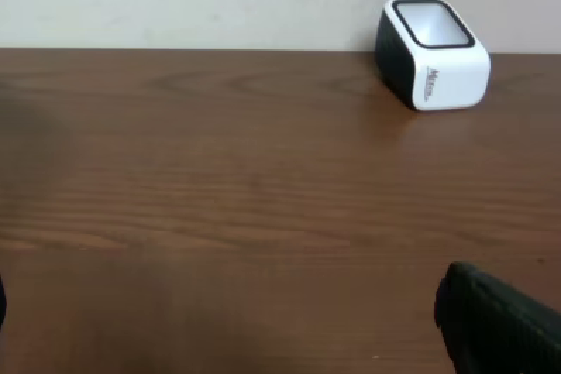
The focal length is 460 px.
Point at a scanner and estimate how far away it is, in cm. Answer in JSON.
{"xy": [433, 54], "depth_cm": 45.8}
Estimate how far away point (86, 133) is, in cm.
43.4
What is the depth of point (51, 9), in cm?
57.0
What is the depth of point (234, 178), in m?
0.385
